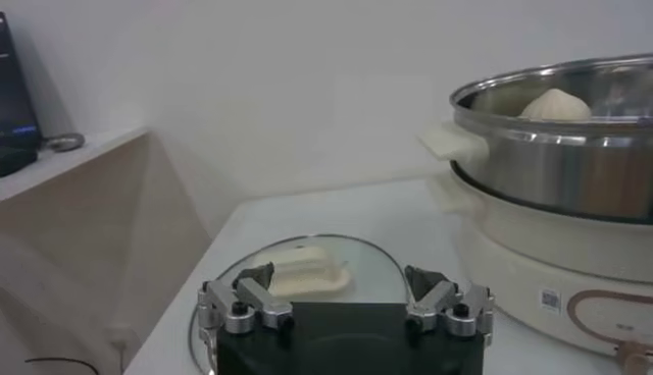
The point at (568,171) is at a depth of two hundred forty-four millimetres.
Relative to the camera, the point at (56,84) is deeper than the point at (503,46) by one hundred nineteen millimetres.
Measured from the camera, the point at (551,246) is two hundred eighty-one millimetres away.
The point at (625,160) appears at a camera distance of two hundred twenty millimetres.
For the point at (143,235) versus the point at (392,36), closer to the camera is the point at (392,36).
The distance separating the point at (143,235) and the point at (392,36) is roughly seven hundred sixty-three millimetres.
The Euclidean distance from the point at (56,84) to the point at (568,171) measures nine hundred thirty-four millimetres.
